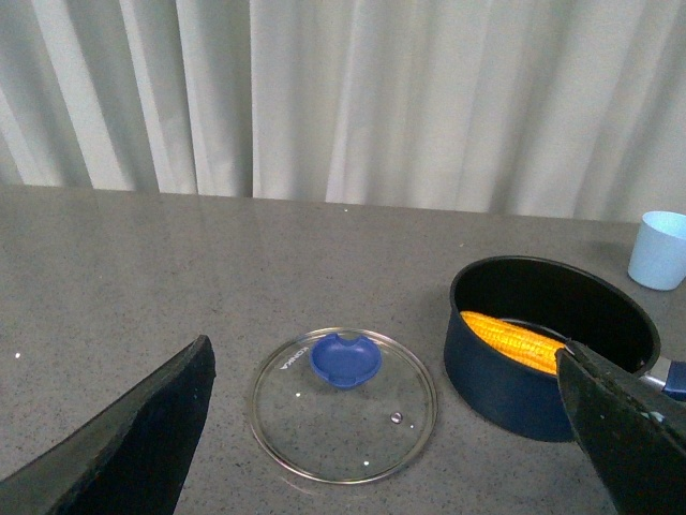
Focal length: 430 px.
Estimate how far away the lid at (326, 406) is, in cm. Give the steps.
Actual size ~ 16.5 cm
Endpoints: (250, 406), (436, 406)
Apparent size = 436 - 250 = 186 px
Distance from the camera = focal length * actual size / apparent size = 430 * 16.5 / 186 = 38.1 cm
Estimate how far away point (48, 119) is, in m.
0.744
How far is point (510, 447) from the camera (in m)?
0.350
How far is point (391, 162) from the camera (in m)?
0.725
